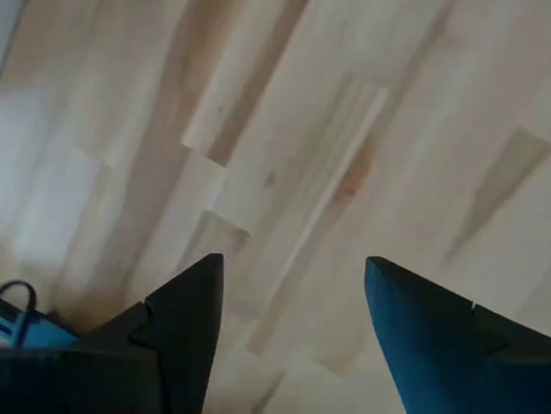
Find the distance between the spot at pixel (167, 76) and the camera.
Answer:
306 mm.
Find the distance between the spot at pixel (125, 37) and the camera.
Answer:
303 mm.
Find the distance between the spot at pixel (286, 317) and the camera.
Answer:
328 mm.
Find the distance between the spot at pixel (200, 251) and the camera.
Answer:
326 mm.
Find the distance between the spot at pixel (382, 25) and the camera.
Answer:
286 mm.
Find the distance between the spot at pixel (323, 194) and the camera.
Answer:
309 mm.
